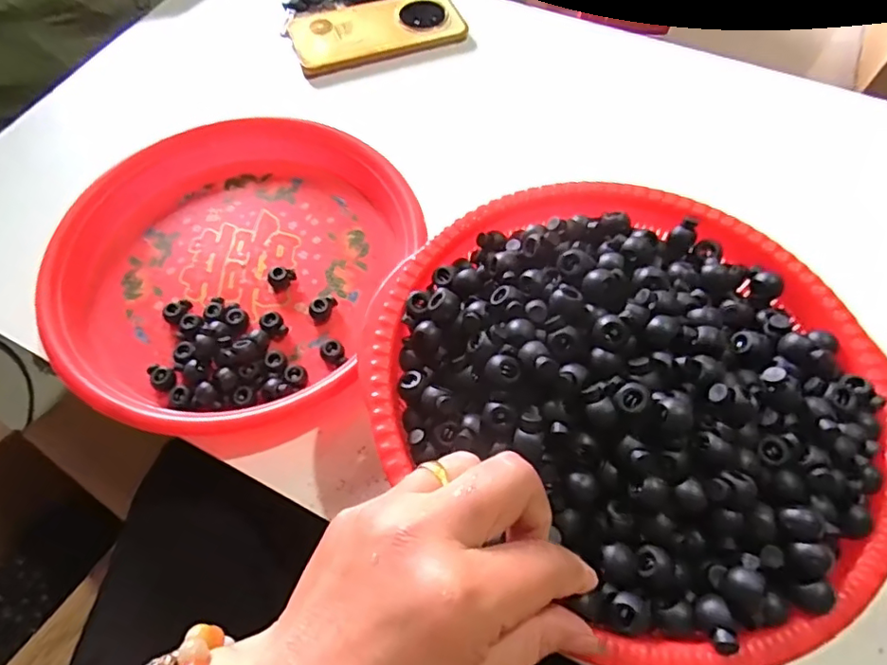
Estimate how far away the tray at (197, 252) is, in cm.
39.7
